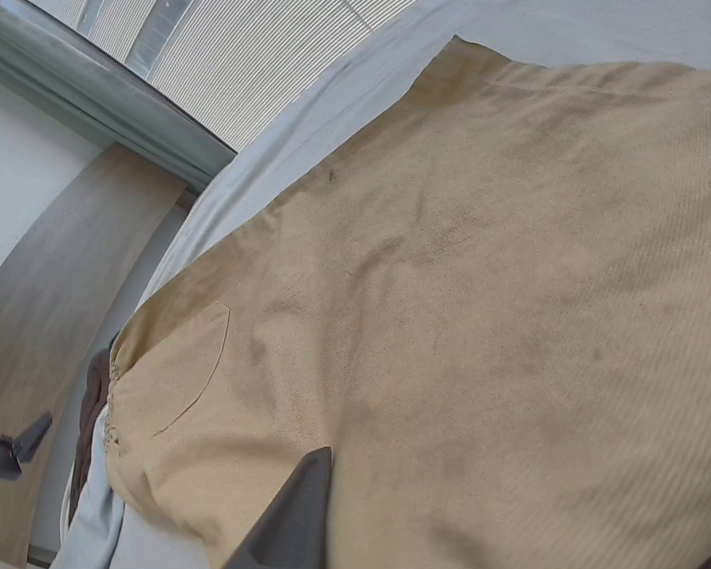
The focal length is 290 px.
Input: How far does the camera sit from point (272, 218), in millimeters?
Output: 200 mm.
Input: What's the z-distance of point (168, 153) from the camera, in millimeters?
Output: 1036 mm.
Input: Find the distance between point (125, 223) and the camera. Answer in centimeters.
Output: 90.8 cm.
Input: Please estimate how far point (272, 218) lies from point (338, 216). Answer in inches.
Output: 2.7 in.
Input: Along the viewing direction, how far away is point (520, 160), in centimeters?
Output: 8.9 cm.
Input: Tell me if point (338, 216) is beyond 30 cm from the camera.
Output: Nope.
